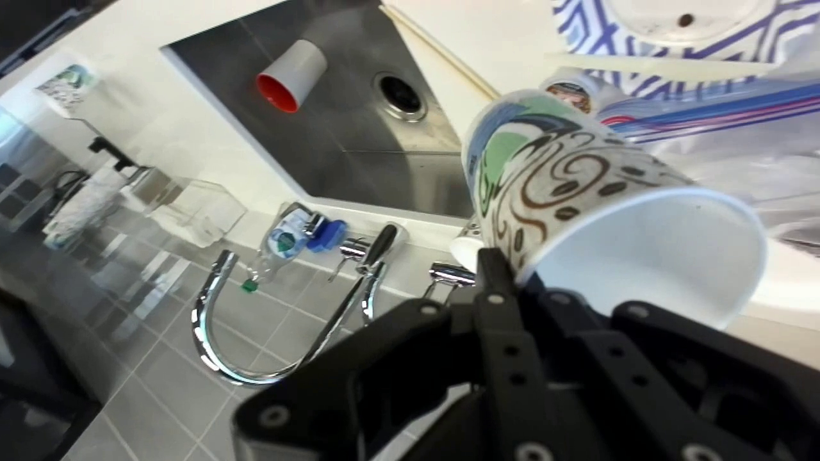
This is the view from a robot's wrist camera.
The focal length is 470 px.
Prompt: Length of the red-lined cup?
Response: Around 13.8 cm.

